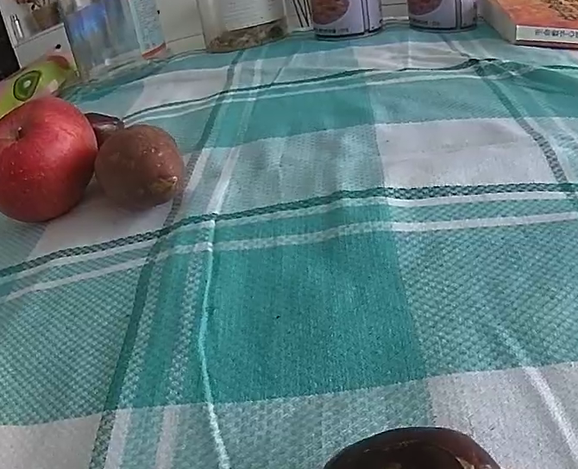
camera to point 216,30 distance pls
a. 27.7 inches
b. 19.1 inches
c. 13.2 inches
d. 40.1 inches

b

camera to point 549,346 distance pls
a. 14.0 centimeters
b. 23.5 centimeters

a

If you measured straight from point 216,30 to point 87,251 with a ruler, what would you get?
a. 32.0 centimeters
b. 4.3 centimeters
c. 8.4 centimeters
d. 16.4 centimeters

a

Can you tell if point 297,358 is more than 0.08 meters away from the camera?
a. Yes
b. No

a

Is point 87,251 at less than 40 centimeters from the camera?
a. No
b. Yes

b

